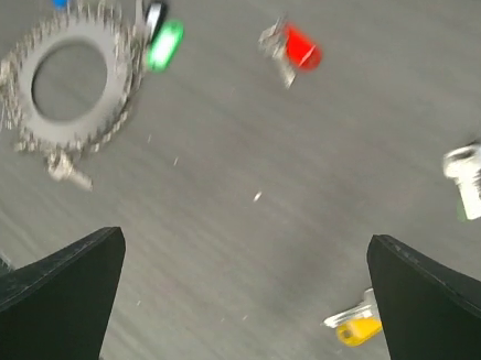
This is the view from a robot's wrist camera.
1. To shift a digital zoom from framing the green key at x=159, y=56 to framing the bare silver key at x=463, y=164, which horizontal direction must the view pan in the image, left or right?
right
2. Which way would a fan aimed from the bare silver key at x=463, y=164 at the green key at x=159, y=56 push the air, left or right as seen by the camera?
left
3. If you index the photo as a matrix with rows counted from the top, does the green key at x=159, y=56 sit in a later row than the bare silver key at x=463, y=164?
no
